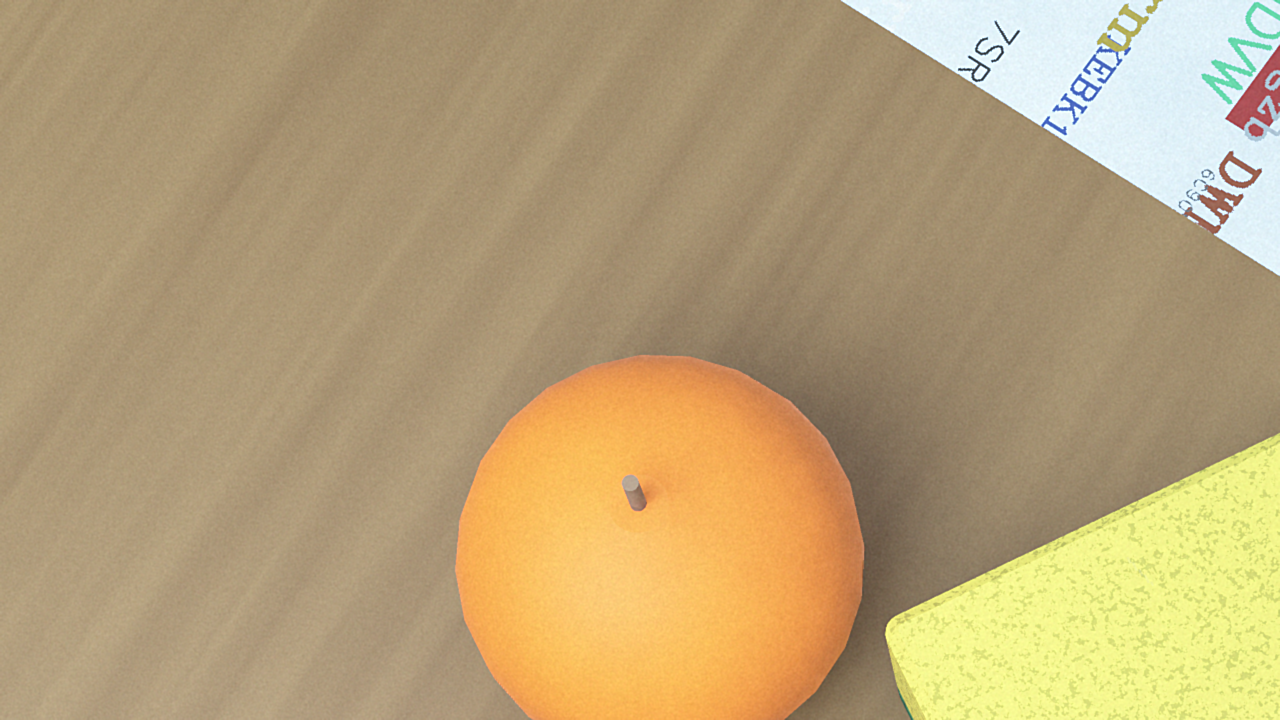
Quick one: depth of point (x=658, y=460)? [centimetres]
60.8cm
Depth estimate for point (x=594, y=283), please. [centimetres]
67.9cm
Measure the straight-line distance from point (x=818, y=626) to point (x=235, y=553). [centimetres]
10.8cm
Please estimate how far point (x=442, y=379) lies from point (x=658, y=460). [centimetres]
7.8cm
the depth at point (x=818, y=626)? [centimetres]
61.4cm
Find the depth of point (x=77, y=454). [centimetres]
68.0cm
need distance point (x=594, y=283) to point (x=77, y=454)
[centimetres]
8.9cm
